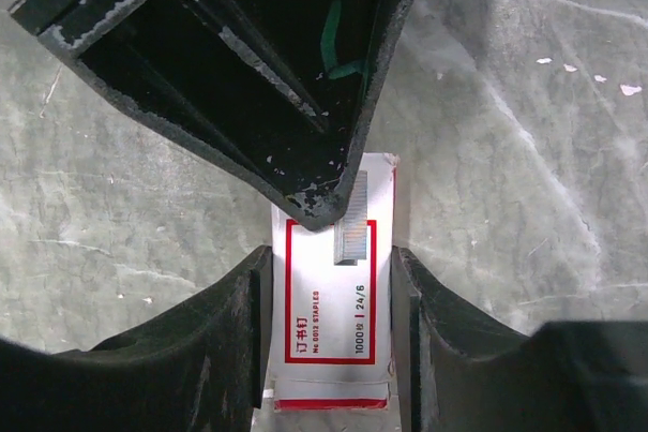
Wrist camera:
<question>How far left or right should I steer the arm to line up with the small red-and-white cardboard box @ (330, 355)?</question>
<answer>0.1 cm to the left</answer>
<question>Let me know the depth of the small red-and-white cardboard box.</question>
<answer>13.9 cm</answer>
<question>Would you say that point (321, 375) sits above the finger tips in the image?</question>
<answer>no</answer>
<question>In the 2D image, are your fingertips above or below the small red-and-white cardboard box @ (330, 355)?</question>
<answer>above</answer>
